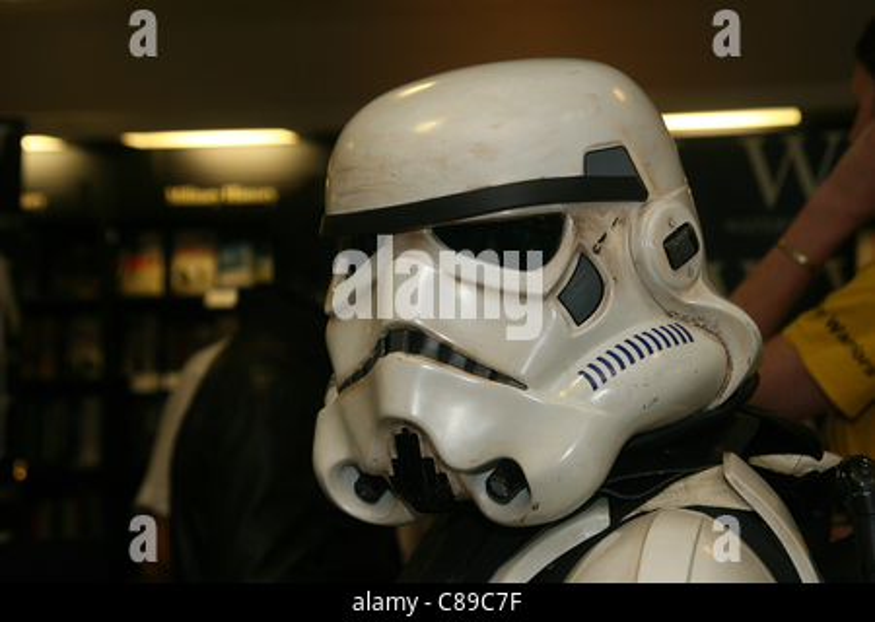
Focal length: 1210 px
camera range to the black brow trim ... 33 inches.
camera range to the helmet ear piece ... 34 inches.
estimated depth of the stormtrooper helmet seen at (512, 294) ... 33 inches.
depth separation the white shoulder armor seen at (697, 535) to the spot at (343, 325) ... 5 inches.
